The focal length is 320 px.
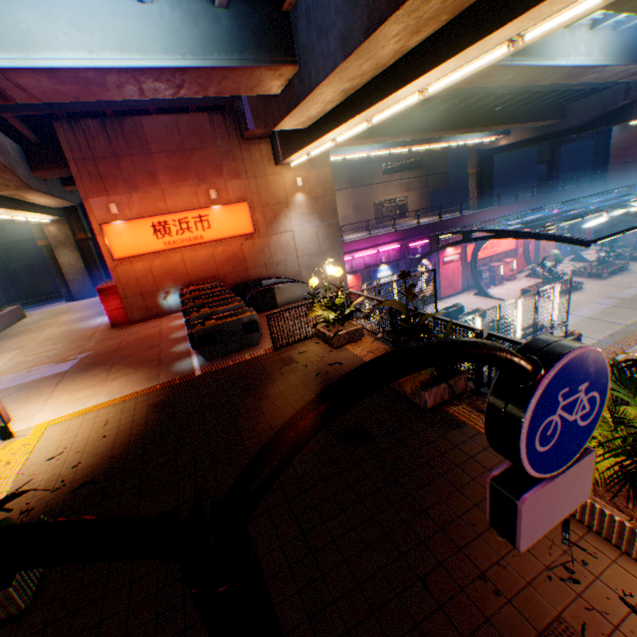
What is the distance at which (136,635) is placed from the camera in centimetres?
332

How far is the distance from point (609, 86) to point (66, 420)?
42.0 meters

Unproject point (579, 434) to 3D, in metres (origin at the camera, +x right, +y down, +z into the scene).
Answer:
(1.08, 0.48, 1.32)

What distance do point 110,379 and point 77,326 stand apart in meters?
10.0

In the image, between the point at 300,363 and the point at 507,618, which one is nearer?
the point at 507,618

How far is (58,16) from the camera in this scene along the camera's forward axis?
22.5ft

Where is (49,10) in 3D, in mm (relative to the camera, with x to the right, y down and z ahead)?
(-5729, -6555, 6777)

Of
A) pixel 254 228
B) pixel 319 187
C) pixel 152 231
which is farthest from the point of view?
pixel 319 187

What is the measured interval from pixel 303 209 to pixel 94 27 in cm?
1159

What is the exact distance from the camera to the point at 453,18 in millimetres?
6172

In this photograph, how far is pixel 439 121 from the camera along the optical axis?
963 inches

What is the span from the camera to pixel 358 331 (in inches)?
362

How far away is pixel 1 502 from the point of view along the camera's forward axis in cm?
389

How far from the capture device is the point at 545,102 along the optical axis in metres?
27.5

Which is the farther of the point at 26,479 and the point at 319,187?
the point at 319,187

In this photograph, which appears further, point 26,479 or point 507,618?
point 26,479

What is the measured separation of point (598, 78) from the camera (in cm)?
1652

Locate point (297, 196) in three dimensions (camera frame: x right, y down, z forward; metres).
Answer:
(-1.19, -6.75, 17.64)

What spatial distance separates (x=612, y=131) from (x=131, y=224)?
48.5 metres

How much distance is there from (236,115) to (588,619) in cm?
1891

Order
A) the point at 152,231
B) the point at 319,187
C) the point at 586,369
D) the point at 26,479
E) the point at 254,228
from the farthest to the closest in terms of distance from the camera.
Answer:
1. the point at 319,187
2. the point at 254,228
3. the point at 152,231
4. the point at 26,479
5. the point at 586,369

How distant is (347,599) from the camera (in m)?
3.31

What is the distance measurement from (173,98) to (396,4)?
7.19 metres
